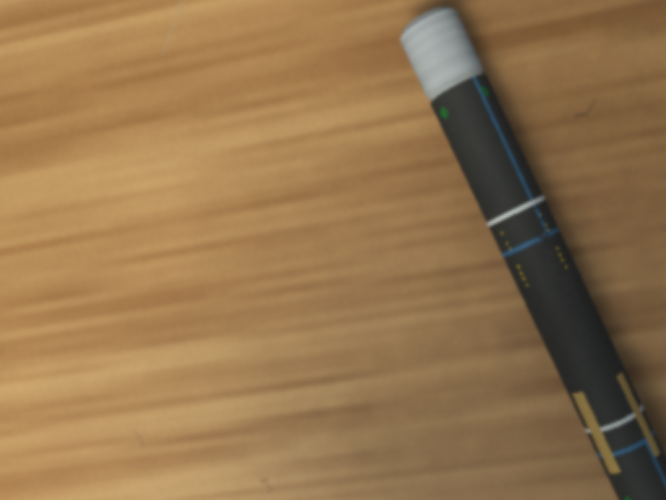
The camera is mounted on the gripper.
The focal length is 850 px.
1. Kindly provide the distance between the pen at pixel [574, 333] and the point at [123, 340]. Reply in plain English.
Estimated: 8.0 centimeters.
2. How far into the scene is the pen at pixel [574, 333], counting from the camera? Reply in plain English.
Maybe 12.8 centimeters.
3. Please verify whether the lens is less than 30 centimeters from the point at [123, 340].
yes
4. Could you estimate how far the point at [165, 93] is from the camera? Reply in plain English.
I'd estimate 15.2 centimeters.
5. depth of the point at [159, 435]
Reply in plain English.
Roughly 15.4 centimeters from the viewpoint.
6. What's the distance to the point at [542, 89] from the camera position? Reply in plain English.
The depth is 13.7 centimeters.
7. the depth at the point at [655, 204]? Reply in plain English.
I'd estimate 13.4 centimeters.
